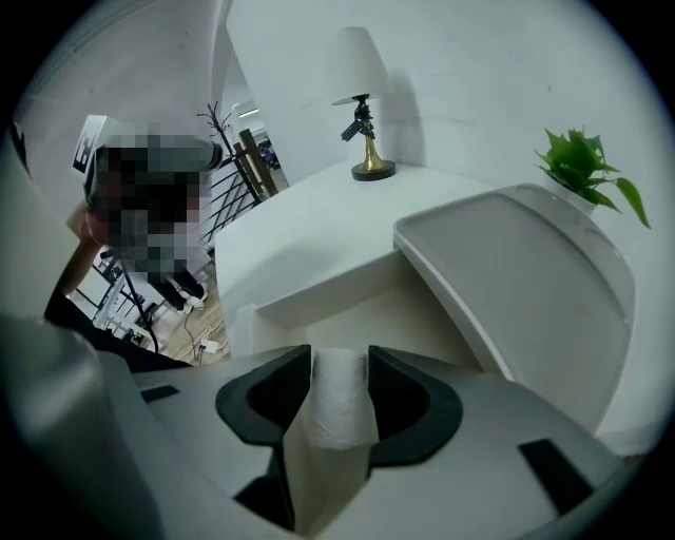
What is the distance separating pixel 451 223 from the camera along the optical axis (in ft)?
0.361

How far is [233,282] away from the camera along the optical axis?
266mm

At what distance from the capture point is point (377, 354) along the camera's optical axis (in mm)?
82

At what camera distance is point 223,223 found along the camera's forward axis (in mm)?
2306

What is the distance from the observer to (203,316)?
120.8 cm

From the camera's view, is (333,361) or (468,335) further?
(333,361)

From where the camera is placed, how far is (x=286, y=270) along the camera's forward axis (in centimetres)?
24.8

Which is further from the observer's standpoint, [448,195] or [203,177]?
[448,195]

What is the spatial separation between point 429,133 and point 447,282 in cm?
47.9

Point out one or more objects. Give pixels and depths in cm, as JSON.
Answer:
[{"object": "small white roll", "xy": [341, 406], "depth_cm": 7.7}, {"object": "open desk drawer", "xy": [358, 311], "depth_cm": 16.5}]

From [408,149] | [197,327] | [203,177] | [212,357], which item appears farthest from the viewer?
[197,327]

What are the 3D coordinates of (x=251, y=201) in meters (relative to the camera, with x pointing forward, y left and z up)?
(2.416, 1.510, 1.143)

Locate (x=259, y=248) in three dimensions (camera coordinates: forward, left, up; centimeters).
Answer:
(31.5, 16.8, 4.2)

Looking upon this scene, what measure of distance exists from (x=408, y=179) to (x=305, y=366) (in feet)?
1.460

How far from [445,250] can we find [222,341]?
1.451 metres

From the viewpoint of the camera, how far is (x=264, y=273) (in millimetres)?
258

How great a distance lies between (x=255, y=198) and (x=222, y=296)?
230.0cm

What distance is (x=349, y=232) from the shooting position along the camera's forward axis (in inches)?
10.65
